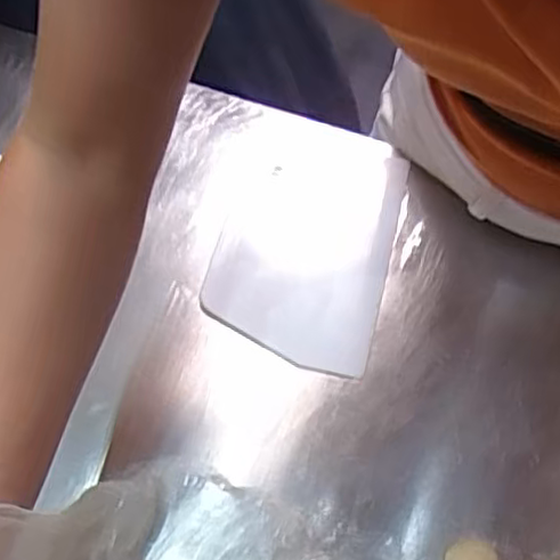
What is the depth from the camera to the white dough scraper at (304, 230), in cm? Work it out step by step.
Edges: (342, 129), (274, 354)
True span across the view: about 17.8 cm
Span in pixels = sqrt((342 - 274)^2 + (354 - 129)^2) = 235 px
Focal length: about 740 px
Distance from the camera = focal length * true span / span in pixels = 740 * 17.8 / 235 = 56.1 cm
